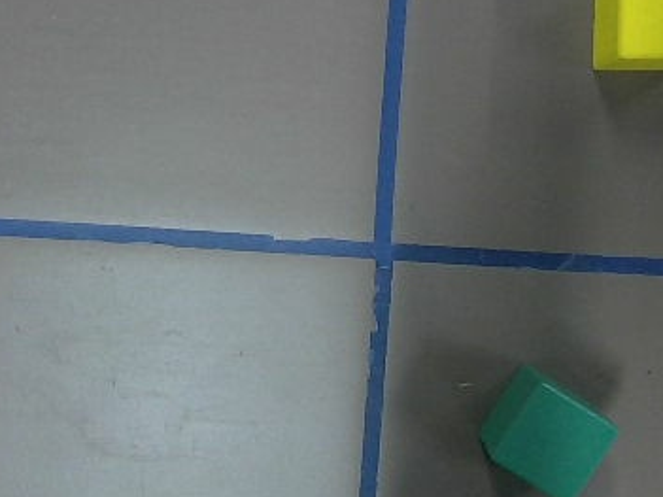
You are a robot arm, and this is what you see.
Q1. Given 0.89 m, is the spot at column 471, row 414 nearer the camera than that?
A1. Yes.

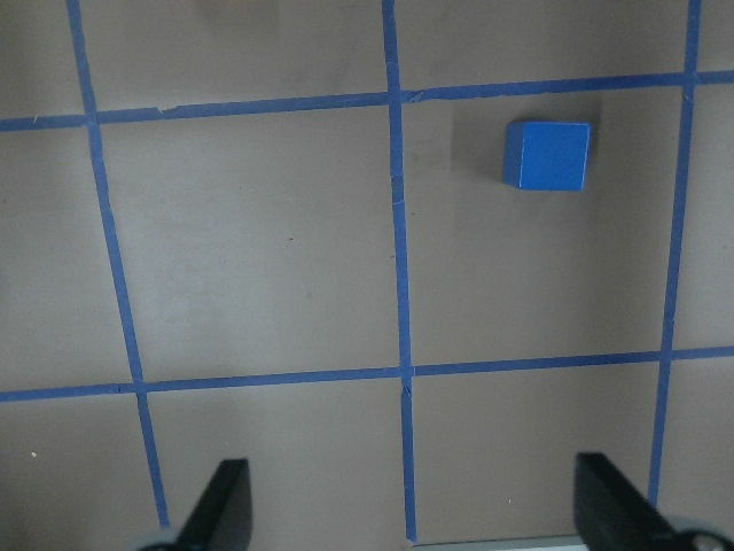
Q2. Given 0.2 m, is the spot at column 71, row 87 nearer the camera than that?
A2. No.

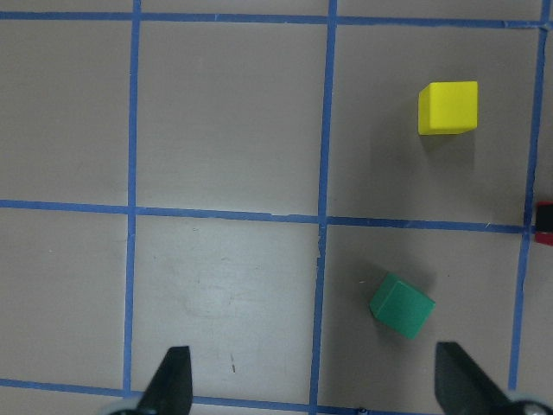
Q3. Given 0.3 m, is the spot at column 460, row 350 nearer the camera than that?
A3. Yes.

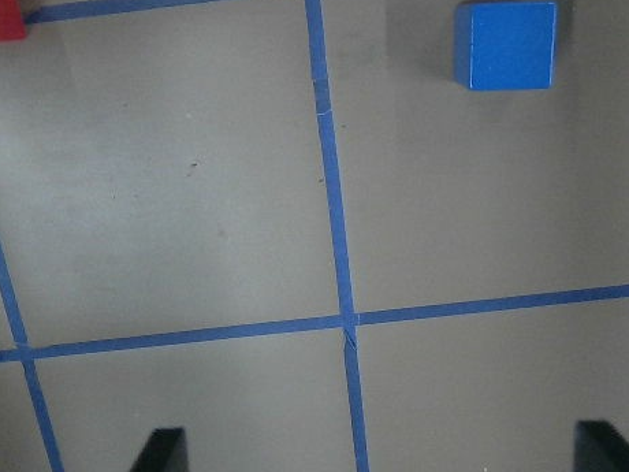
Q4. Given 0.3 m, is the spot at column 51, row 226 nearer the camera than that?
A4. No.

